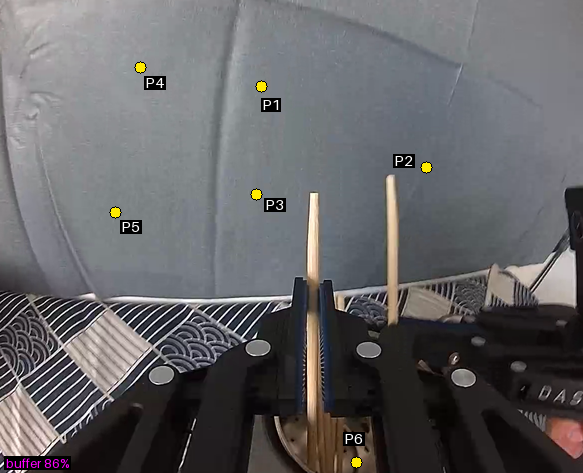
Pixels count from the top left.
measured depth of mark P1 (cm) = 20.2
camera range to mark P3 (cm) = 26.5
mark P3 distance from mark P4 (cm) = 14.4
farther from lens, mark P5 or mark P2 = mark P2
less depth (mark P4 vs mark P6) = mark P4
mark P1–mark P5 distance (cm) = 16.4
